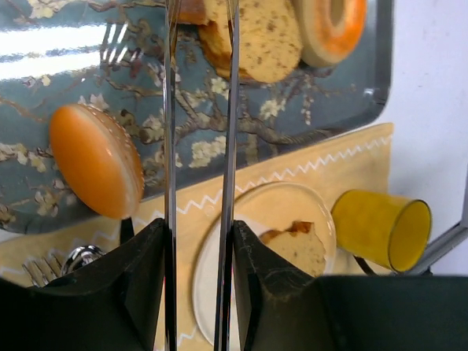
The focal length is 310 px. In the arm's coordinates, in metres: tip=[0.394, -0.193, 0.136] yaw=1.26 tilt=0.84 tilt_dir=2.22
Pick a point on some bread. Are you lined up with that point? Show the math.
Bread: at (271, 43)
Spot straight below the gripper: (143, 194)
Error right in the picture ~ 0.123 m
Error up in the picture ~ 0.113 m
Picture right, in the arm's axes = (cos(yaw), sin(yaw)) = (cos(1.26), sin(1.26)) = (0.306, 0.952)
Picture up, in the arm's axes = (-sin(yaw), cos(yaw)) = (-0.952, 0.306)
Move = error right * picture right + error up * picture up = 0.123 * (0.306, 0.952) + 0.113 * (-0.952, 0.306) = (-0.070, 0.152) m
Goal = tip + move = (0.394, -0.193) + (-0.070, 0.152) = (0.324, -0.041) m
Length of the move = sqrt((-0.070)**2 + 0.152**2) = 0.167 m
Lined up (within 0.02 m)? 0.167 >= 0.02, so no
